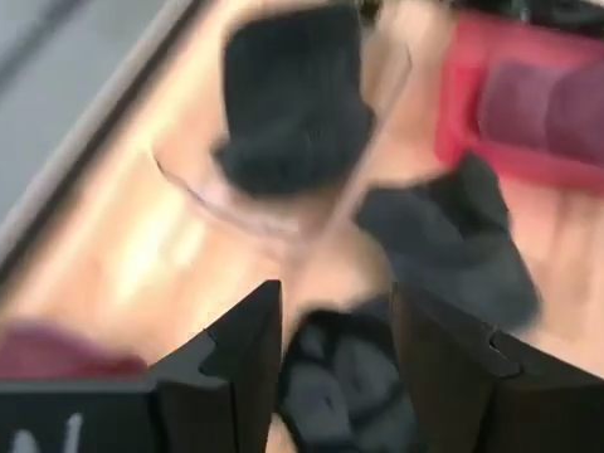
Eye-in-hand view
Input: From this vantage point, how far off is pixel (473, 430)?
Output: 66 mm.
Input: From the viewpoint of this shot, is pixel (325, 92) under 210 mm away?
Output: No.
Input: Who's closer to the camera, pixel (147, 336) or pixel (478, 146)?
Output: Pixel (147, 336).
Input: Work out how far pixel (295, 149) is from the camera's viewpoint.
Output: 382 mm.
Input: How far is pixel (295, 149) away from pixel (457, 227)?
Output: 173 mm.
